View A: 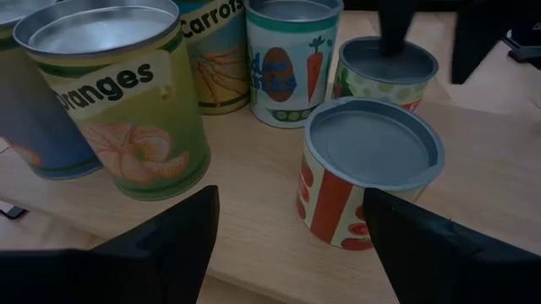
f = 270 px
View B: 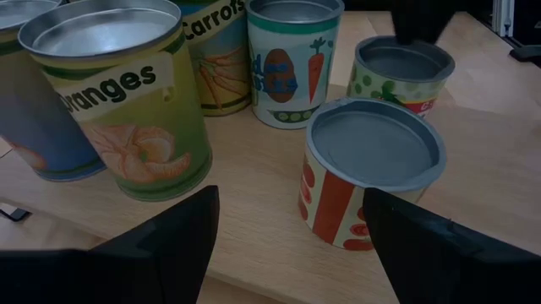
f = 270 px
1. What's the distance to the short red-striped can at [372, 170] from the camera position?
I'd say 12.4 centimeters.
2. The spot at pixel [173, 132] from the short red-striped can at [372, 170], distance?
10.1 centimeters
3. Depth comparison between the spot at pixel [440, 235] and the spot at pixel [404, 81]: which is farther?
The farther one is the spot at pixel [404, 81].
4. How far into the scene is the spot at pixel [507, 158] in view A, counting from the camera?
The depth is 20.2 centimeters.
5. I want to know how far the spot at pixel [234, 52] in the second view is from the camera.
Maybe 19.7 centimeters.
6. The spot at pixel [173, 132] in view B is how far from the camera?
Roughly 14.3 centimeters from the viewpoint.
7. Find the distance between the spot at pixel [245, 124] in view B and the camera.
About 22.9 centimeters from the camera.
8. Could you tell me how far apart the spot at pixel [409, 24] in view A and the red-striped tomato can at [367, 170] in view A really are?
Approximately 12.3 centimeters.
